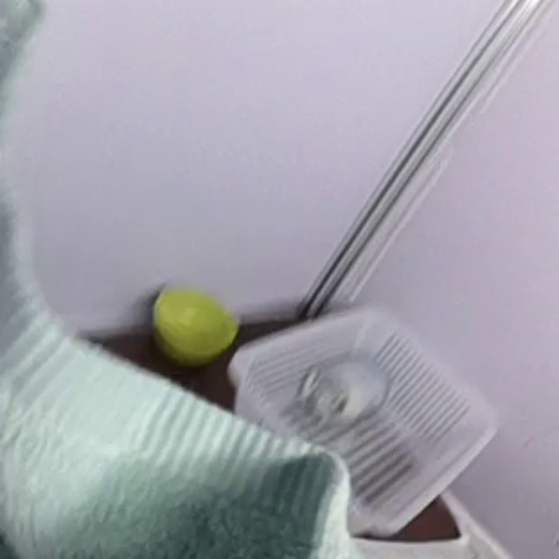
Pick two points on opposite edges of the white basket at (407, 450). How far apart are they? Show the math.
True span ~ 27.3 cm
Edges: (284, 330), (442, 489)
Span in the image = sqrt((442 - 284)**2 + (489 - 330)**2) = 224 px
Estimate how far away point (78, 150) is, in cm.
53.5
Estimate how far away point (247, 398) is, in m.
0.657
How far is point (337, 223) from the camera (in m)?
0.904
